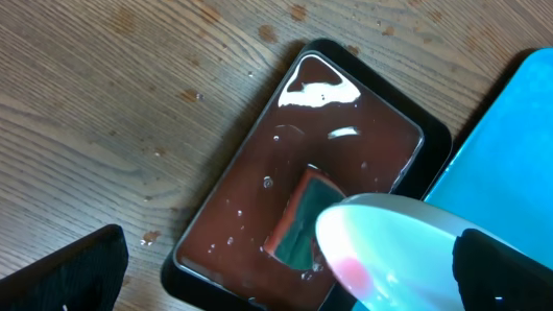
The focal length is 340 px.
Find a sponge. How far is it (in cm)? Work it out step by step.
Position in the image: (291, 246)
Edge pixels: (283, 262), (330, 180)
Apparent span = sqrt((330 - 283)^2 + (262 - 180)^2) = 95 px
Actual span ≈ 9.6 cm
Depth = focal length * actual span / apparent span = 340 * 9.6 / 95 = 34.4 cm
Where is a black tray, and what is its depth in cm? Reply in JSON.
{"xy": [187, 286], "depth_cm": 32.2}
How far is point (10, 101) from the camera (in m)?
0.286
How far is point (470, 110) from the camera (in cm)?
39.3
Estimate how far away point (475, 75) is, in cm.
38.9
